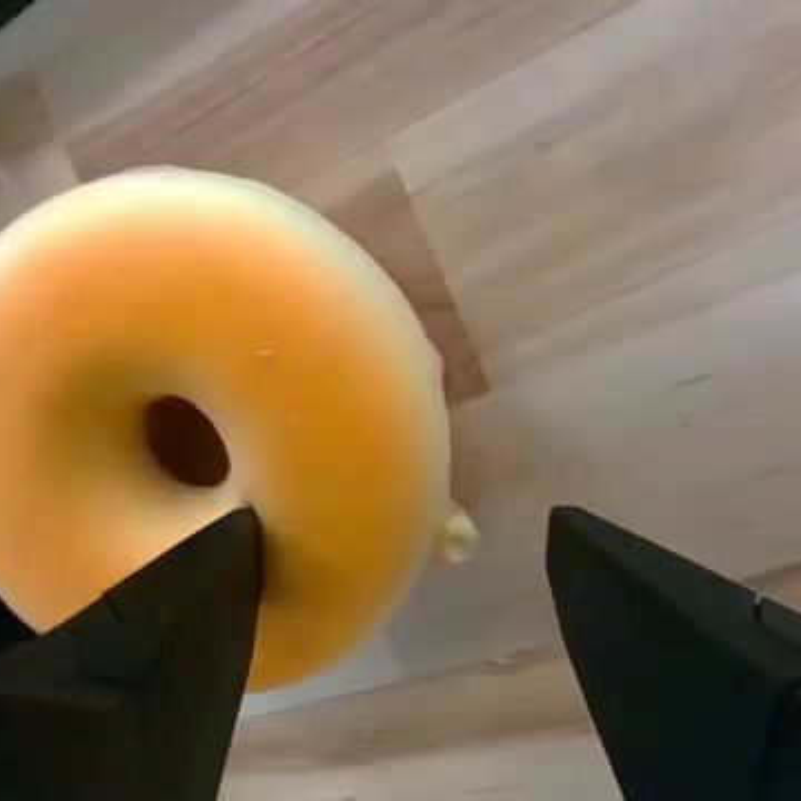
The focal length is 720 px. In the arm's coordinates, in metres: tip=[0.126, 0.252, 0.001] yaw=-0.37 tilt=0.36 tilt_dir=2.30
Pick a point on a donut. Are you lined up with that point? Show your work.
Donut: pixel (188, 366)
Spot straight below the gripper: (410, 533)
Error right in the image: about -0.029 m
Error up in the image: about 0.026 m
Image right, in the arm's axes = (cos(yaw), sin(yaw)) = (cos(-0.37), sin(-0.37)) = (0.932, -0.362)
Image up, in the arm's axes = (-sin(yaw), cos(yaw)) = (0.362, 0.932)
Move = error right * image right + error up * image up = -0.029 * (0.932, -0.362) + 0.026 * (0.362, 0.932) = (-0.018, 0.035) m
Target = tip + move = (0.126, 0.252) + (-0.018, 0.035) = (0.108, 0.287) m
Distance to move = sqrt((-0.018)^2 + 0.035^2) = 0.039 m
Lined up (within 0.02 m)? 0.039 >= 0.02, so no
